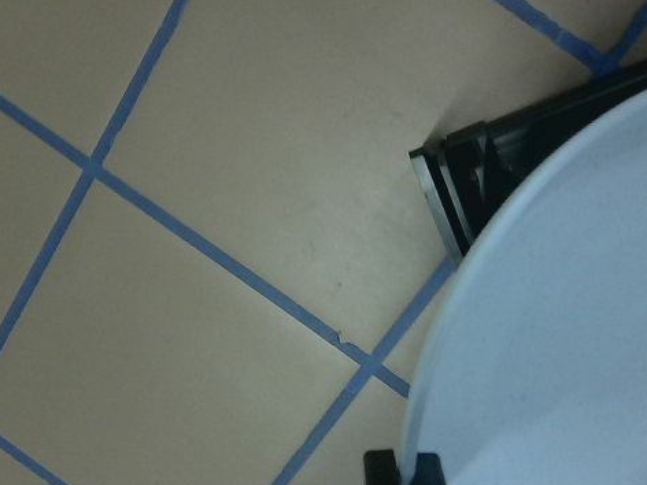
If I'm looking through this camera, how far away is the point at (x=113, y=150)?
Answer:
Depth: 43.8 centimetres.
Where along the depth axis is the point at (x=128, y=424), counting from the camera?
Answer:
The depth is 47.6 centimetres.
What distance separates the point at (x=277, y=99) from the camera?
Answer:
Roughly 40.7 centimetres from the viewpoint.
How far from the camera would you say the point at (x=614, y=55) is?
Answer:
About 35.6 centimetres from the camera.
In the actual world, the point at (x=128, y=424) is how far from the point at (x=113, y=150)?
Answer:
Roughly 20.1 centimetres in a straight line.
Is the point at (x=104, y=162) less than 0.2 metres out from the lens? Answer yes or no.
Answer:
No
